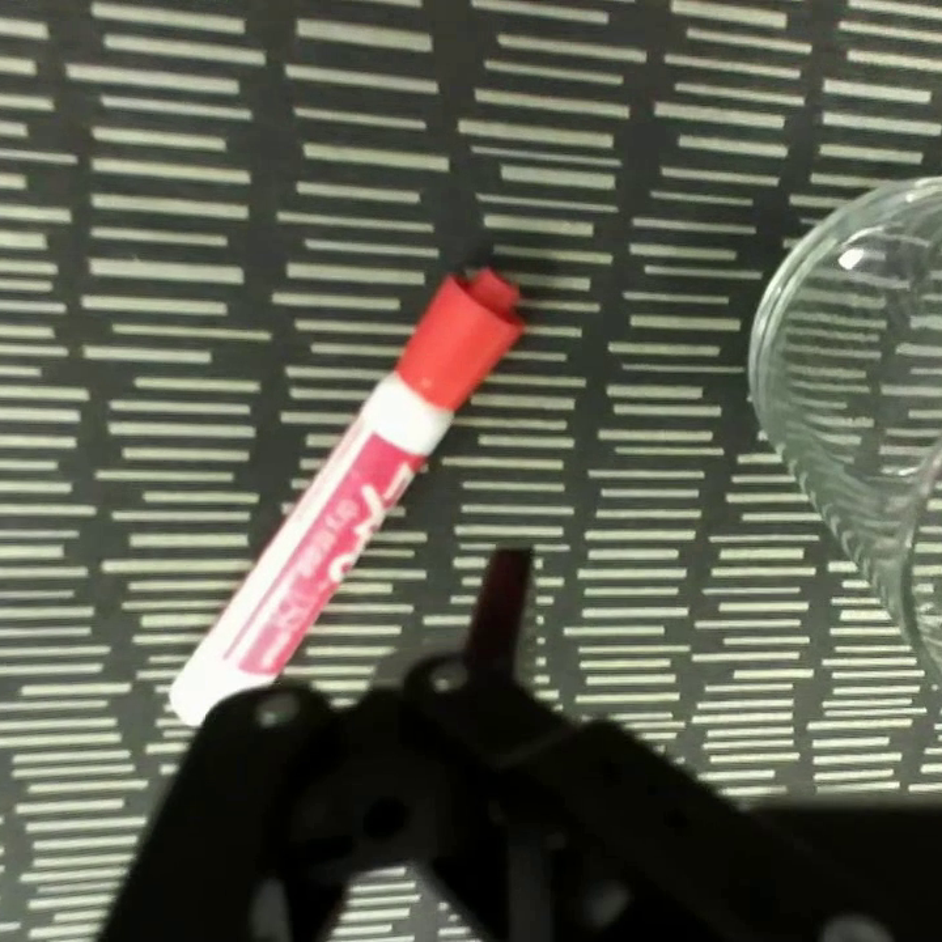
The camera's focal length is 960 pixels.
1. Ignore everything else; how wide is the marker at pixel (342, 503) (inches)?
Probably around 0.7 inches.
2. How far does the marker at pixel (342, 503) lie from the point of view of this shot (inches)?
Close to 7.9 inches.
